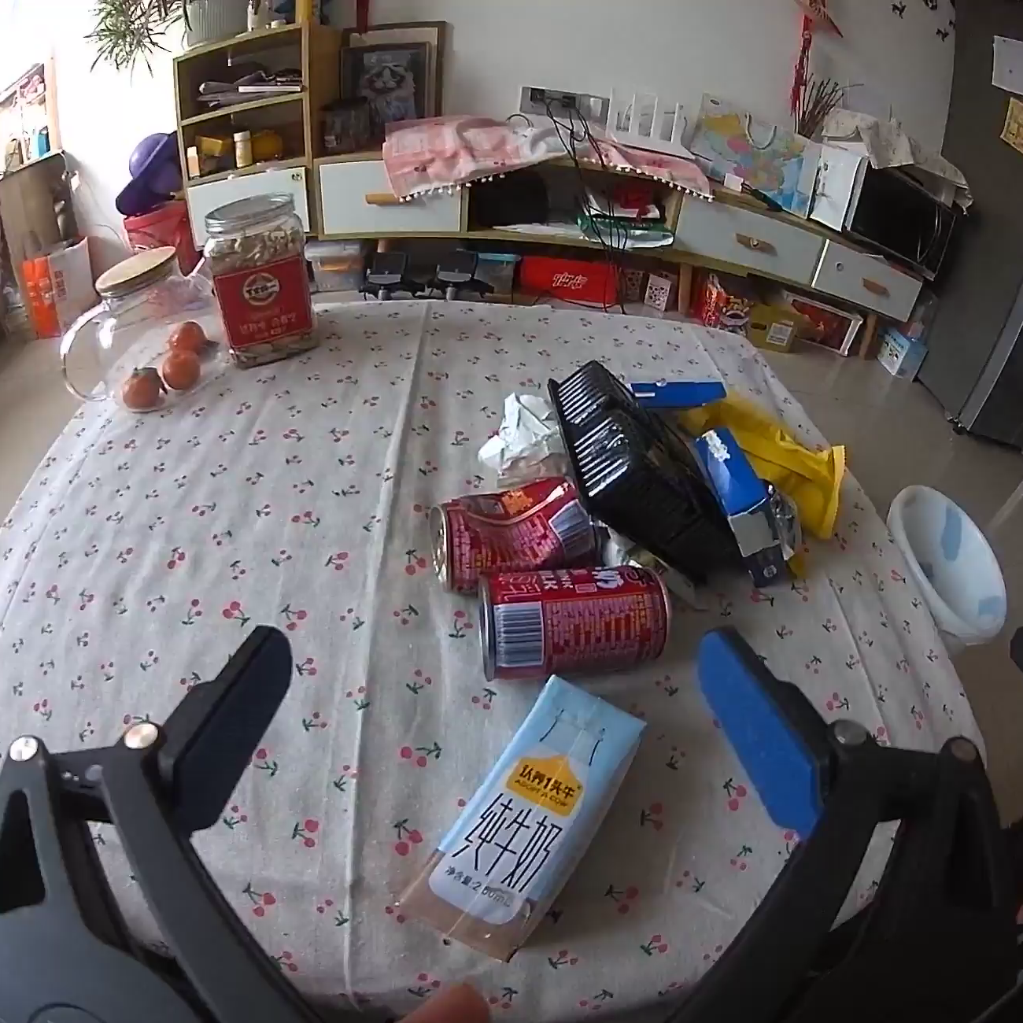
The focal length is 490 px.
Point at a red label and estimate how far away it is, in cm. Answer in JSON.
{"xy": [266, 303], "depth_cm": 37.0}
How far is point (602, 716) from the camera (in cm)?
18.3
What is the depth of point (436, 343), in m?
0.44
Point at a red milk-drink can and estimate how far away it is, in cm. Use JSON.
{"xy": [567, 619], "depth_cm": 20.3}
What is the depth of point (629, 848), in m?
0.17
